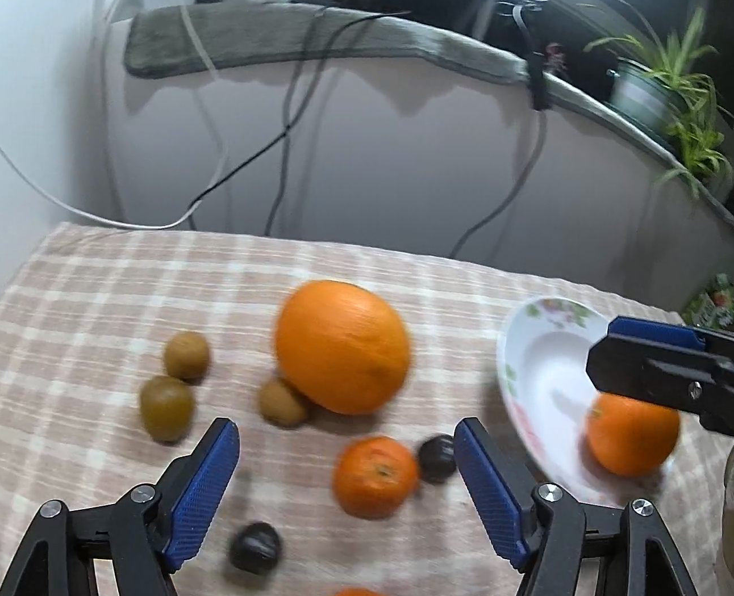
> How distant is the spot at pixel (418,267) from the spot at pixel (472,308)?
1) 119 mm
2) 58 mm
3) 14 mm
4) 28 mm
2
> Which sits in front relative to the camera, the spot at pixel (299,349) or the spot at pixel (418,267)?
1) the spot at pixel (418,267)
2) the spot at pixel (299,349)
2
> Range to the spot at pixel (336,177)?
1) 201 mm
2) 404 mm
2
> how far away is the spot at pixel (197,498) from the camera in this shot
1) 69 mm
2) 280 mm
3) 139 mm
1
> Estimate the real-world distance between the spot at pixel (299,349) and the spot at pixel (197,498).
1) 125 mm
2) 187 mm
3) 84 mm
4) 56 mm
3
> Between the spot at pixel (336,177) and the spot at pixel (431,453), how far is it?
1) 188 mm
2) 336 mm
2
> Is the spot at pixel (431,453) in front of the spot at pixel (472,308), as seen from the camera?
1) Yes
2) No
1
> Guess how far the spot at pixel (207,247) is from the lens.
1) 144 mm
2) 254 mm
2
